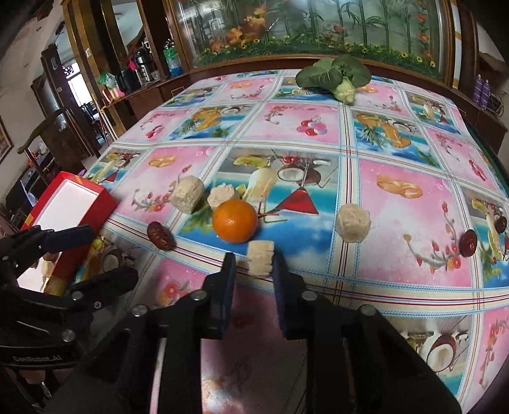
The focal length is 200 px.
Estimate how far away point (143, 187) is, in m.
0.214
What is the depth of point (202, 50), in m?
1.003
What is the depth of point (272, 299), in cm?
11.2
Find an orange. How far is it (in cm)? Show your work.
Position in the image: (235, 219)
Opposite edges: (219, 205), (250, 237)
Apparent span = √((250 - 219)² + (237 - 205)²) = 45 px
Real span ≈ 3.0 cm
Distance = focal length · real span / apparent span = 200 · 3.0 / 45 = 13.3 cm
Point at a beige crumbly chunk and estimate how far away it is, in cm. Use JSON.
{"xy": [190, 190], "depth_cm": 15.9}
